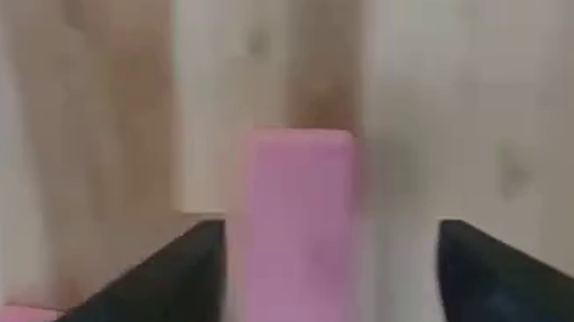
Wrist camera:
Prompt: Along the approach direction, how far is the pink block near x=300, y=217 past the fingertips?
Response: About 0.023 m along the axis.

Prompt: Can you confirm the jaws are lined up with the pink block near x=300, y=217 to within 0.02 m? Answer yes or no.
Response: Yes

